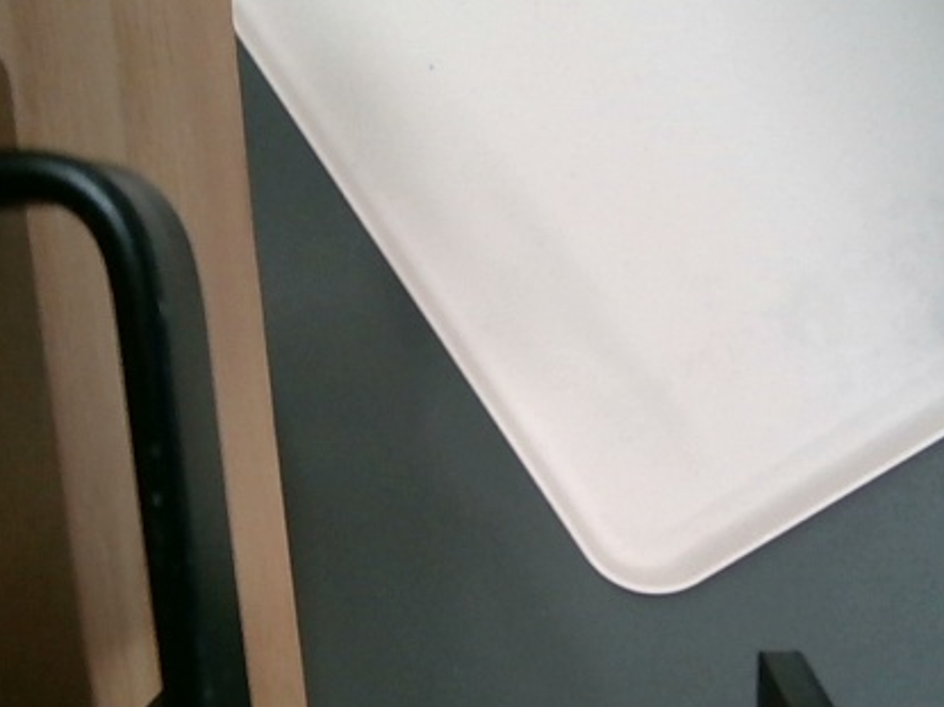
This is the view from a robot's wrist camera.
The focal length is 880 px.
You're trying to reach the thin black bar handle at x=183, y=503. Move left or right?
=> Left
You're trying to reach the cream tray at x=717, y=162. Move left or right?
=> Right
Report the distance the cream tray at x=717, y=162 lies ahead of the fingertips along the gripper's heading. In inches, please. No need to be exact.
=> 9 inches
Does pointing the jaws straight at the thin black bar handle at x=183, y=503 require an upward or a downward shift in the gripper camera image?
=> Up
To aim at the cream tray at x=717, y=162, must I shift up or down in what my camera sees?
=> Up
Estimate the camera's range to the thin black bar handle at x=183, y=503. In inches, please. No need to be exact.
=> 4 inches
